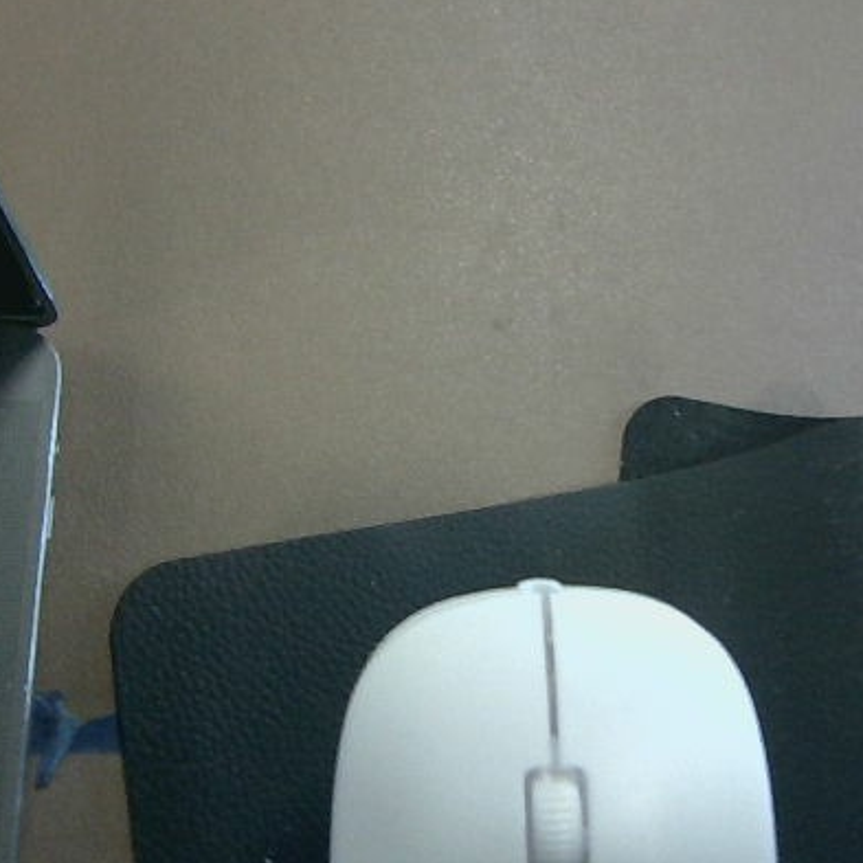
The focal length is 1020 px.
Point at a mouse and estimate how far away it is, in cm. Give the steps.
Position in the image: (552, 736)
Endpoints: (341, 738), (760, 738)
Span in the image = 760 - 341 = 419 px
True span ≈ 5.8 cm
Depth = focal length * true span / span in the image = 1020 * 5.8 / 419 = 14.1 cm
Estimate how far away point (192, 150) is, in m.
0.210
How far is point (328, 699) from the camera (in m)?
0.174
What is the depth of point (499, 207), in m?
0.218
